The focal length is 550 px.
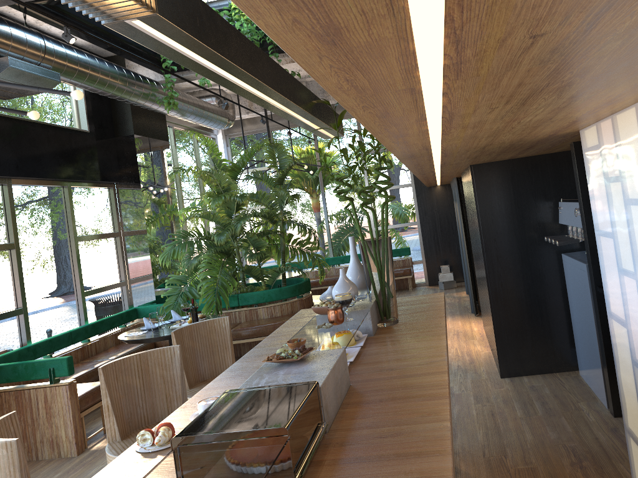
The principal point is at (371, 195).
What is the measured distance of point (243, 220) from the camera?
7663 millimetres

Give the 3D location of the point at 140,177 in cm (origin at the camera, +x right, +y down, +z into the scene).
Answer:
(-330, -25, 789)

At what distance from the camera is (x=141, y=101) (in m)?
7.08

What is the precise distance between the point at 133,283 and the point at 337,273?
183 inches

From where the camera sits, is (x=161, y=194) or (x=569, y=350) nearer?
(x=569, y=350)

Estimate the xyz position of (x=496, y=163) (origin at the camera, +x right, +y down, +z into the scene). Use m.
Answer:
(1.18, -0.30, 5.20)

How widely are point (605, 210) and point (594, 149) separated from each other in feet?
1.07

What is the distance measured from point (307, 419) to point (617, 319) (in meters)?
2.03

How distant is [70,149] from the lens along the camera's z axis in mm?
6899

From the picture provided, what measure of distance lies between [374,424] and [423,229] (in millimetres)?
9631

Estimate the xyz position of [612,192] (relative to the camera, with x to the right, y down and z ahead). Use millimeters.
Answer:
(1194, -14, 2741)

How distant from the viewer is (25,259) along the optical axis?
6.10 m

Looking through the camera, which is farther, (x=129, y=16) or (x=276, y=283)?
(x=276, y=283)

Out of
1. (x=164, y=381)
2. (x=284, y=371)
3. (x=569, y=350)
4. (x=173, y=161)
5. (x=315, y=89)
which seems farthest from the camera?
(x=315, y=89)

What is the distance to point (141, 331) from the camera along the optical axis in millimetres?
6190

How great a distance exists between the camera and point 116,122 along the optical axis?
792cm

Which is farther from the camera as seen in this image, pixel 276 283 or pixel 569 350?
pixel 276 283

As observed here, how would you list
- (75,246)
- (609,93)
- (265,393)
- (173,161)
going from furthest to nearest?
(173,161)
(75,246)
(609,93)
(265,393)

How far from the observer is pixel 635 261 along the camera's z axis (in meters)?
2.55

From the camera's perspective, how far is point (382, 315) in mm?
3245

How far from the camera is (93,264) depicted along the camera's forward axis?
7263 millimetres

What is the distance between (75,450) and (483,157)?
13.9ft

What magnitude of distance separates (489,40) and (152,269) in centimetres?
773
